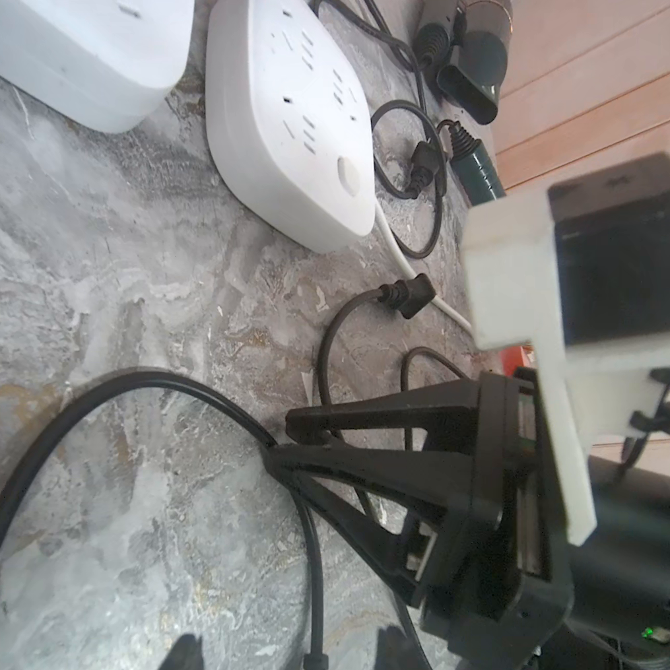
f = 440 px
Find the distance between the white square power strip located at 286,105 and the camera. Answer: Around 7.1 in.
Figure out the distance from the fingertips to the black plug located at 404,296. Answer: approx 9.1 in
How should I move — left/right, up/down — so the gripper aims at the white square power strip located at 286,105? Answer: 0.1 in to the left and 4.2 in up should do it.
